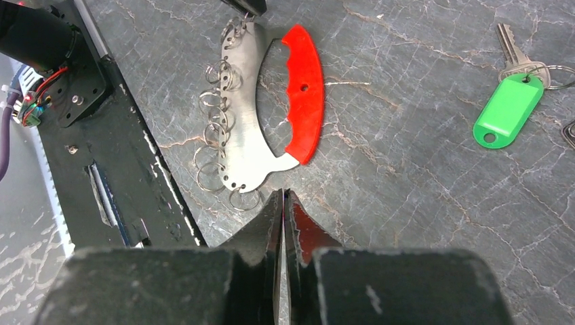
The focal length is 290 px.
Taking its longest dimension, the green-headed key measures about 1.9 inches.
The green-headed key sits 6.7 inches from the camera.
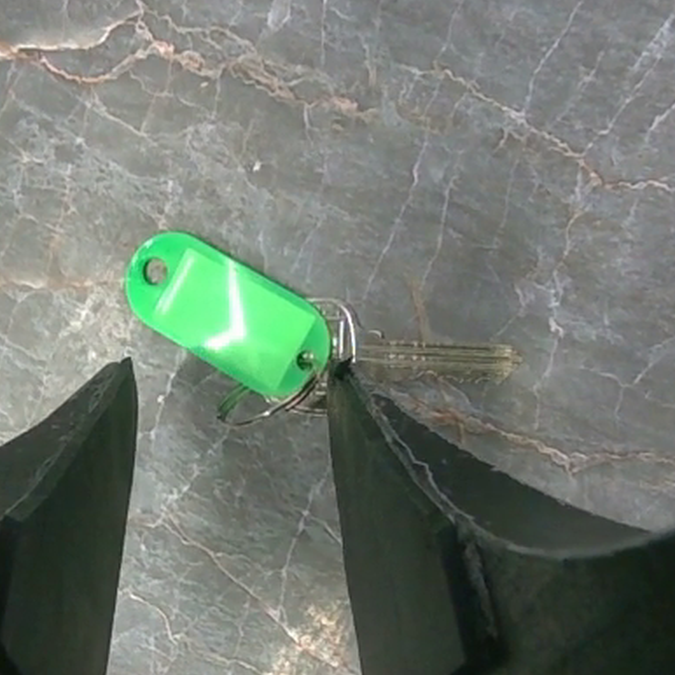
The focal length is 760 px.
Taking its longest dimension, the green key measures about 1.9 inches.
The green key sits 6.3 inches from the camera.
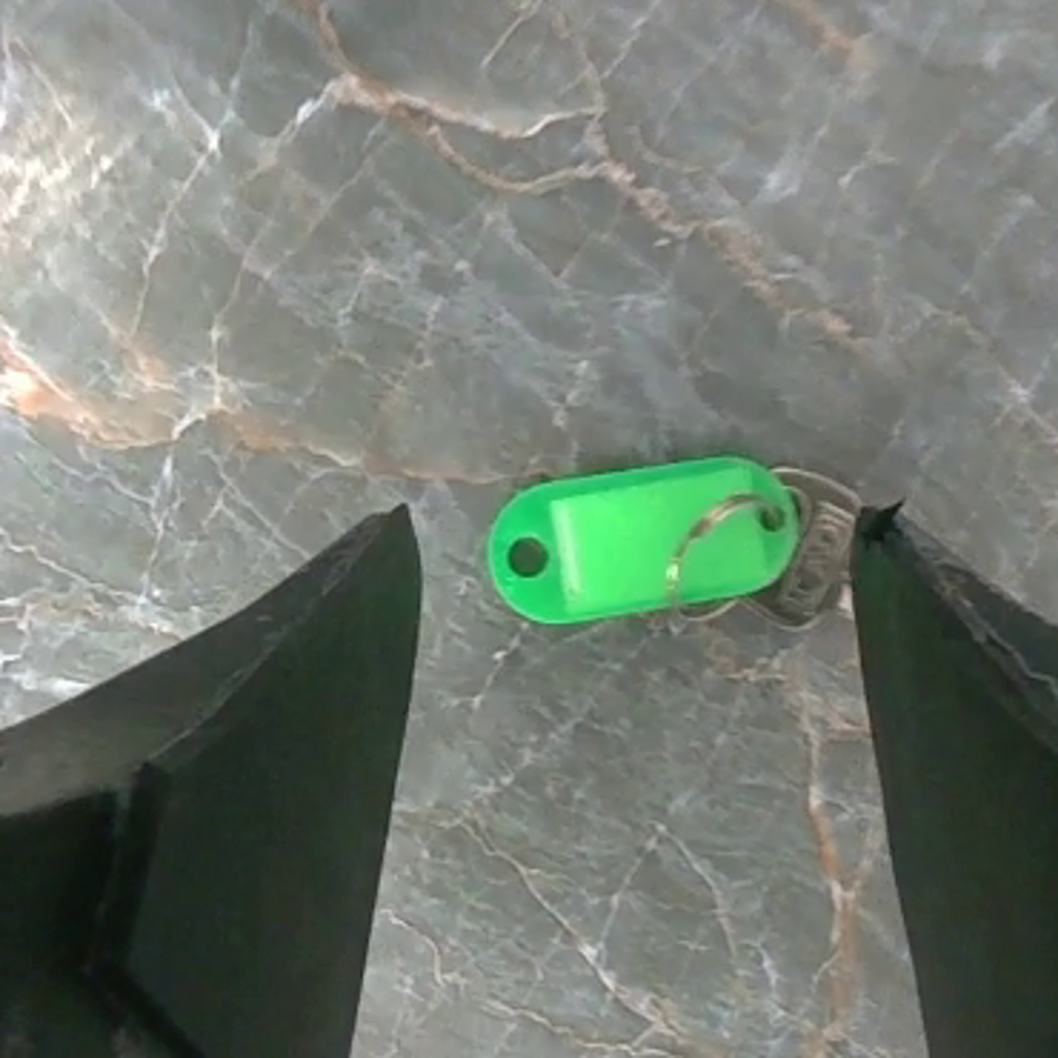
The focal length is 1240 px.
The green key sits 7.4 inches from the camera.
